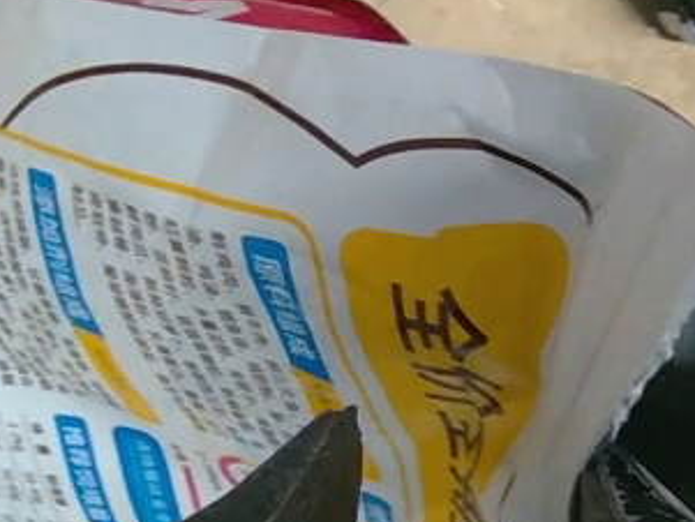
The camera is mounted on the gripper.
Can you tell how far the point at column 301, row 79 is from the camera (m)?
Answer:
0.157 metres
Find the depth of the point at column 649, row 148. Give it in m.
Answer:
0.115 metres
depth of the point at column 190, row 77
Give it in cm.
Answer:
17.4 centimetres
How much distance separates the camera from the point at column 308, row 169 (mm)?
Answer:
160 millimetres
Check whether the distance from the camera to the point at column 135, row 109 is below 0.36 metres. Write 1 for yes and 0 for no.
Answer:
1
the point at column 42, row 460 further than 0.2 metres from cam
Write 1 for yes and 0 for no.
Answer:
1
